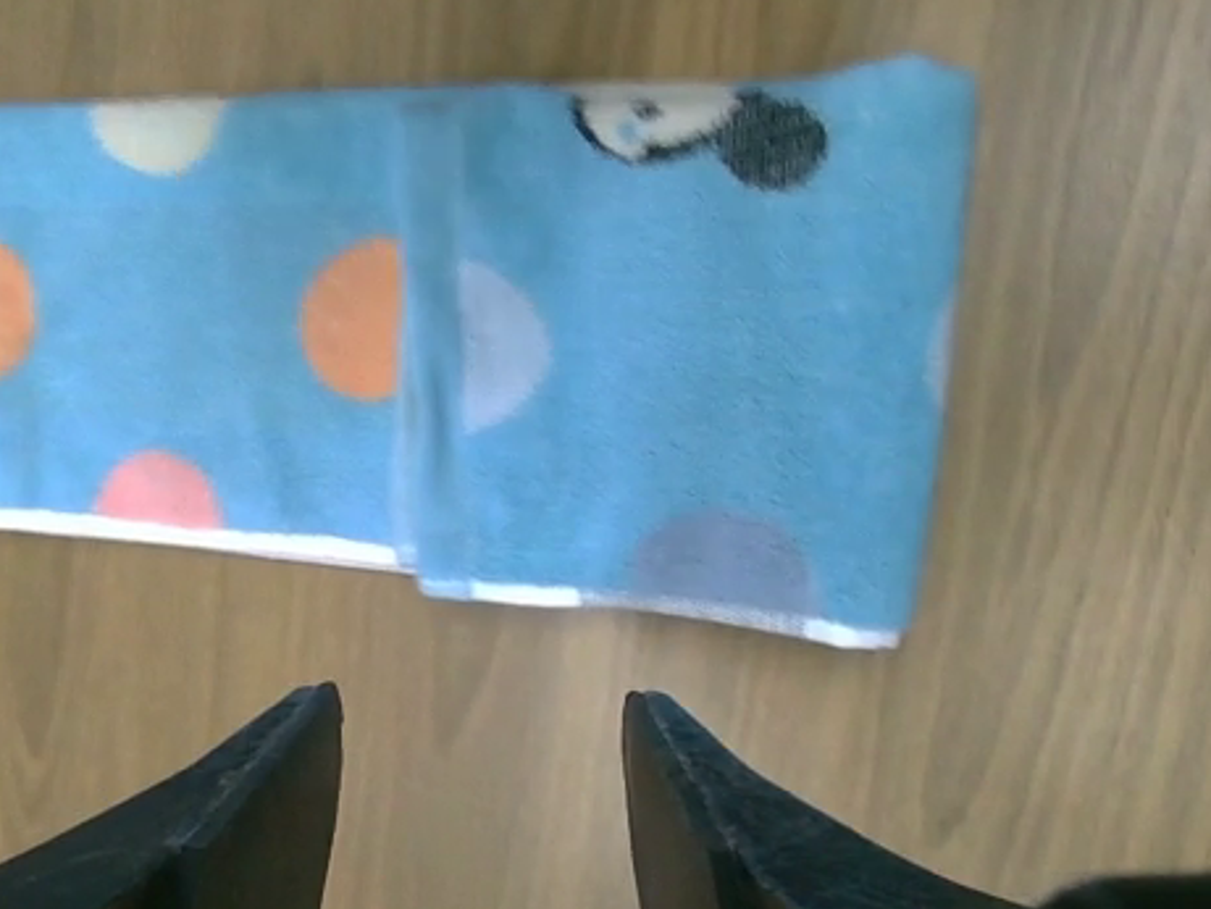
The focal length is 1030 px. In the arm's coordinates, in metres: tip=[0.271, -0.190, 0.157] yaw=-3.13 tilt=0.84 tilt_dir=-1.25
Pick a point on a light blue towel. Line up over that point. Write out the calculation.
Light blue towel: pixel (579, 345)
Going straight down, the gripper lands at: (650, 614)
Offset right in the picture: about -0.017 m
Offset up in the picture: about 0.067 m
Picture right, in the arm's axes = (cos(yaw), sin(yaw)) = (cos(-3.13), sin(-3.13)) = (-1.000, -0.012)
Picture up, in the arm's axes = (-sin(yaw), cos(yaw)) = (0.012, -1.000)
Move = offset right * picture right + offset up * picture up = -0.017 * (-1.000, -0.012) + 0.067 * (0.012, -1.000) = (0.018, -0.067) m
Target = tip + move = (0.271, -0.190) + (0.018, -0.067) = (0.289, -0.257) m
Distance to move = sqrt(0.018^2 + (-0.067)^2) = 0.069 m
Lined up before moving (within 0.02 m)? 0.069 >= 0.02, so no
